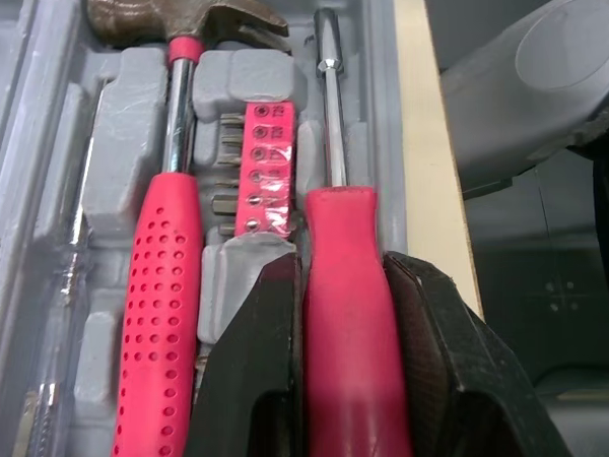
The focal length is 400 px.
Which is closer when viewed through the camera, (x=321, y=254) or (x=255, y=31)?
(x=321, y=254)

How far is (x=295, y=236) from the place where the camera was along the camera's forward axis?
4.73 inches

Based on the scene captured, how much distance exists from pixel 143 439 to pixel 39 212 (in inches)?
2.84

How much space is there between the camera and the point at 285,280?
0.082 metres

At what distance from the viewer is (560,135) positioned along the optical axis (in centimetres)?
23.0

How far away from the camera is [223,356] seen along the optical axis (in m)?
0.063

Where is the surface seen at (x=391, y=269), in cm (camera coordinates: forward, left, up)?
(9.0, -2.0, -0.9)

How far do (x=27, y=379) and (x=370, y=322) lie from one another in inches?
3.85

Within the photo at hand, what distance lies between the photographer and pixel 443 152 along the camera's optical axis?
0.476 feet

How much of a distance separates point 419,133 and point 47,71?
0.425ft

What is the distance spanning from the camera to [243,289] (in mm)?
111

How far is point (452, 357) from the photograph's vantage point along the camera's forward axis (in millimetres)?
59

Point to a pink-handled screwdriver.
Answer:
(343, 317)

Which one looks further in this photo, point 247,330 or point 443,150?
point 443,150

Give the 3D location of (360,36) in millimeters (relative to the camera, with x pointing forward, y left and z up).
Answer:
(141, -20, 69)

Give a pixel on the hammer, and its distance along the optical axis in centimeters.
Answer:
[165,256], 11.3 centimeters

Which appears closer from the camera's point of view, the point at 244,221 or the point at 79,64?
the point at 244,221

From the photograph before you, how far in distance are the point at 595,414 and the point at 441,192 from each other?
0.499ft

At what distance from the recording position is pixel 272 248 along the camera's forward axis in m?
0.114
